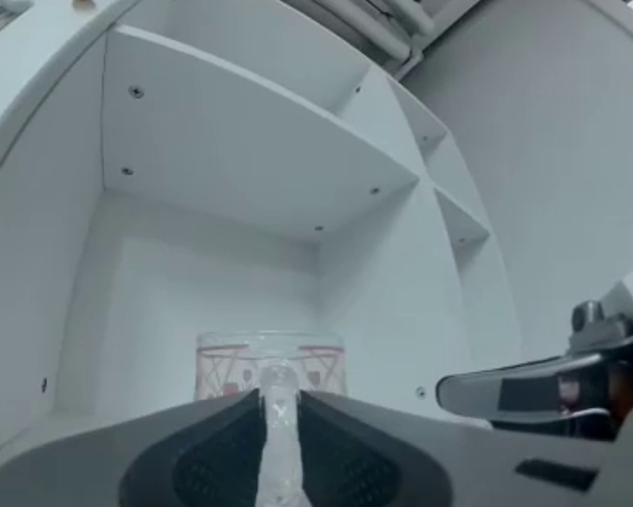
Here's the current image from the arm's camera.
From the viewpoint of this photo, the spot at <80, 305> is 24 centimetres away.
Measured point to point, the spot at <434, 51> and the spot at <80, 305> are 173 centimetres apart.
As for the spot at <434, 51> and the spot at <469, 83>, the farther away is the spot at <434, 51>.
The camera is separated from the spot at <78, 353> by 22 centimetres.
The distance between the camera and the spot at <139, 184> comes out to 31 centimetres.
